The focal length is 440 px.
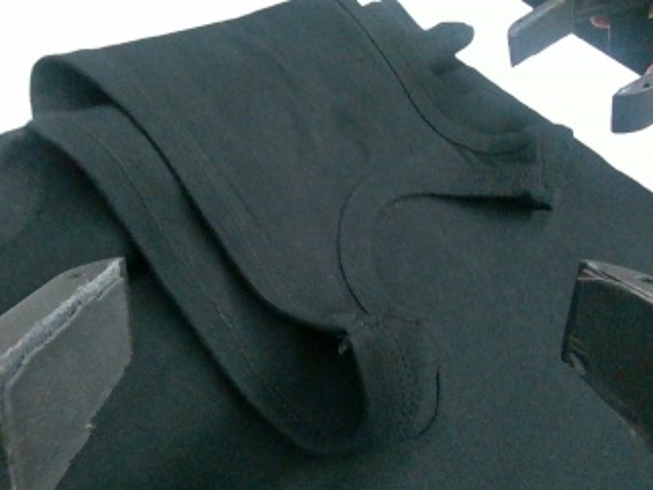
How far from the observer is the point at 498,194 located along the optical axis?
250 millimetres

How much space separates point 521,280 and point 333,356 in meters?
0.114

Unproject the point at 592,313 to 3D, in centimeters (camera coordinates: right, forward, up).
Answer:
(4.8, 8.2, -1.2)

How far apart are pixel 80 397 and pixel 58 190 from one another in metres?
0.102

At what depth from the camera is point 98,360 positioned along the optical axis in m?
0.076

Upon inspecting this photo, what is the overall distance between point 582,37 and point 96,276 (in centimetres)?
55.8

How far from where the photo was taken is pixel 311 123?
0.217m

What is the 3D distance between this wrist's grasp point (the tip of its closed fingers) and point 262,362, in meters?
0.056

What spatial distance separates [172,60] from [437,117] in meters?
0.158

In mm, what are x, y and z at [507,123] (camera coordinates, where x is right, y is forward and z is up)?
(118, 296, 80)

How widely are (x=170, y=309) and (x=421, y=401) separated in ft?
0.309

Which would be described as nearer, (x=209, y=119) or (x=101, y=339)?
(x=101, y=339)

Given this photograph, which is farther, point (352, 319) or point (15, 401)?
point (352, 319)

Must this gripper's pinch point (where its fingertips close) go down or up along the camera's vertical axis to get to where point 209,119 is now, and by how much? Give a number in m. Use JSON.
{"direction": "up", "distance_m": 0.060}

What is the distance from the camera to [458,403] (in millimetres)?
170

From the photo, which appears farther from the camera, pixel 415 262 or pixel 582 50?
pixel 582 50

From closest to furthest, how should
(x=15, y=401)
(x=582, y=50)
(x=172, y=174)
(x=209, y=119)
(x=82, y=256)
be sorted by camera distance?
(x=15, y=401), (x=82, y=256), (x=172, y=174), (x=209, y=119), (x=582, y=50)

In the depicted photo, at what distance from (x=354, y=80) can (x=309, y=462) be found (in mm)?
191

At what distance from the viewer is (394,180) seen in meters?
0.229

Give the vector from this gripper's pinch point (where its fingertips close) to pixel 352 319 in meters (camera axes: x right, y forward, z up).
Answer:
(0.004, 0.049, -0.020)

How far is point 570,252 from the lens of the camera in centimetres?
24.7

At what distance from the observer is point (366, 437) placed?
14.5cm

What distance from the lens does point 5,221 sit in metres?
0.142

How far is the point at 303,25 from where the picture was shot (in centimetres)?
24.1

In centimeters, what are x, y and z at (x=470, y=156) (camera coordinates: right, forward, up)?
(8.5, 26.7, 5.3)

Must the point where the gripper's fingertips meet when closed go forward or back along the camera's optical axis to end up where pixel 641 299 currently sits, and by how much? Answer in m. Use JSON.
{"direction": "back", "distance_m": 0.041}

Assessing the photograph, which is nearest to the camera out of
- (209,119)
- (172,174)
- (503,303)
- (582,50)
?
(172,174)
